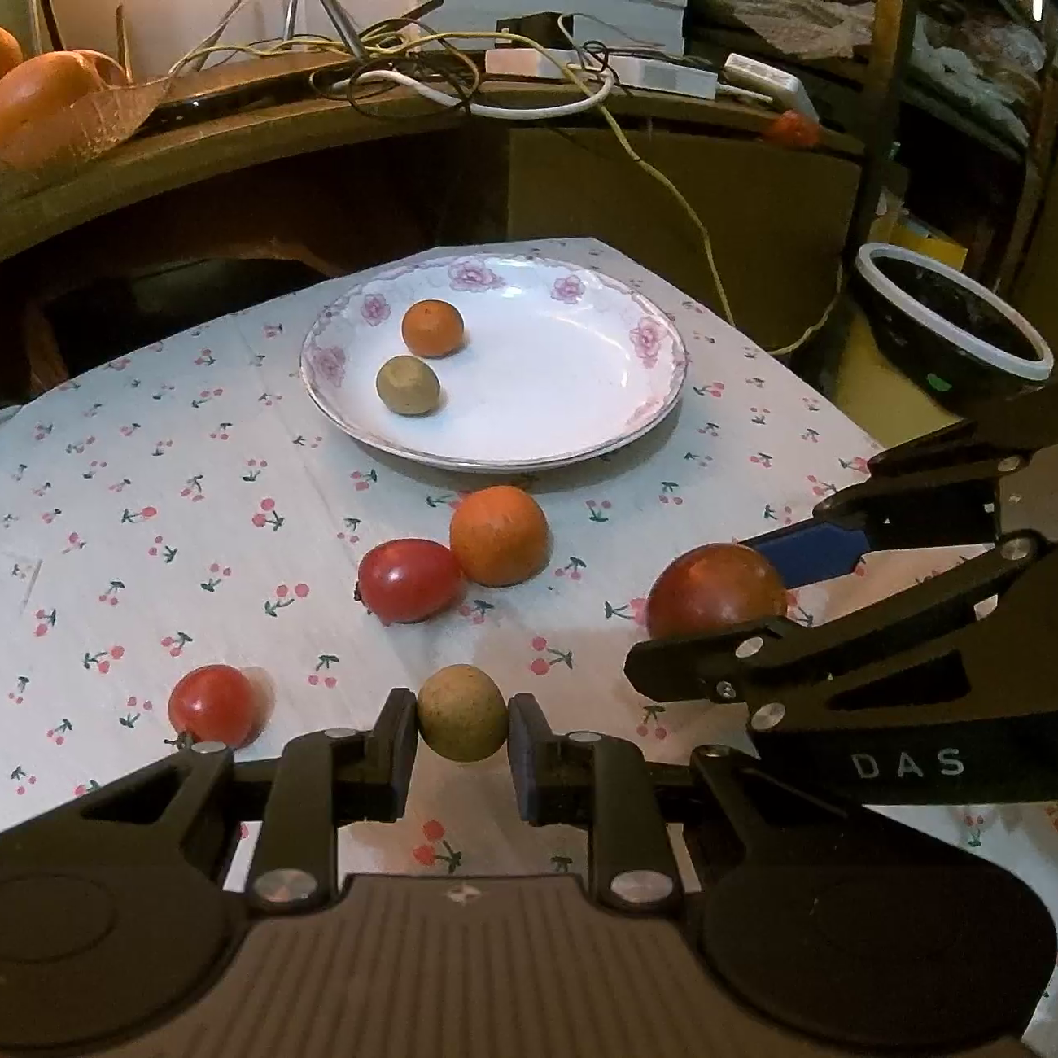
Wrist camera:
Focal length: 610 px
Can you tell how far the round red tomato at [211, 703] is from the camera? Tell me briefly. Approximately 17.4 centimeters.
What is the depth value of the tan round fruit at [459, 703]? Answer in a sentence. Its depth is about 14.3 centimeters.
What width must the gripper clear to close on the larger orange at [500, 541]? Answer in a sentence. I'd put it at 3.4 centimeters.
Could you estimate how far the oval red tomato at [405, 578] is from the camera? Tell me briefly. Approximately 20.1 centimeters.
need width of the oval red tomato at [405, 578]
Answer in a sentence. That'd be about 3.6 centimeters.
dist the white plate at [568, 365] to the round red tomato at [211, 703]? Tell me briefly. Roughly 23.2 centimeters.
